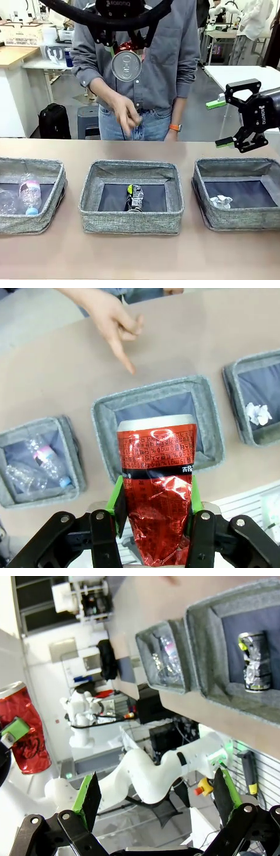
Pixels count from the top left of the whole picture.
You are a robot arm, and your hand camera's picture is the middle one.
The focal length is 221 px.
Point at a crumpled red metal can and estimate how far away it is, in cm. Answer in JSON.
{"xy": [158, 486], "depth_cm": 11.8}
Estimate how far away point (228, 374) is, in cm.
51.8
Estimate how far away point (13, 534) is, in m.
0.63
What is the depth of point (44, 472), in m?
0.59
